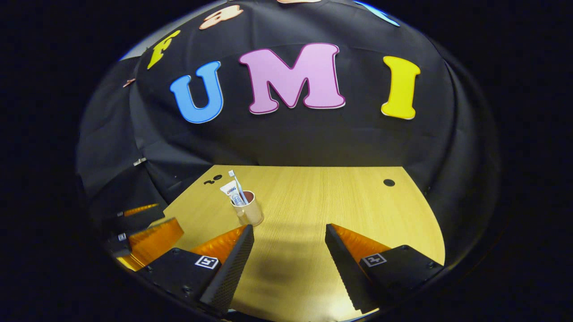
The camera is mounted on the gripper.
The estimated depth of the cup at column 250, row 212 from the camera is 38.3 centimeters.
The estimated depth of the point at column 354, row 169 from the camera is 60.8 centimeters.
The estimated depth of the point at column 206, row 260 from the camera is 6.2 centimeters.
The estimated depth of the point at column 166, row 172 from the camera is 71.8 centimeters.
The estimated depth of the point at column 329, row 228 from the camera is 12.9 centimeters.
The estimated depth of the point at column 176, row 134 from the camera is 62.6 centimeters.
